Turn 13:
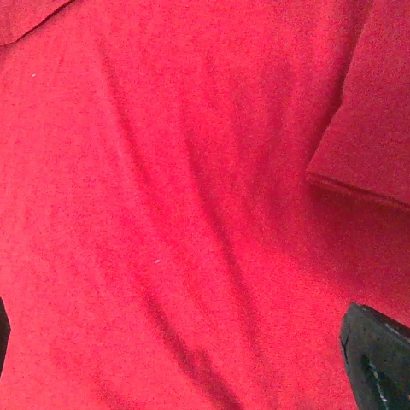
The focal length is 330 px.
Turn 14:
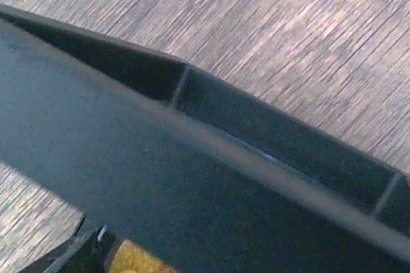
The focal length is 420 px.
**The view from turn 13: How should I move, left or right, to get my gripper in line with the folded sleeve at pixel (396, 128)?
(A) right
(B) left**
(A) right

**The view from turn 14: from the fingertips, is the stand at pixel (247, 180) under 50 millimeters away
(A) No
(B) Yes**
(A) No

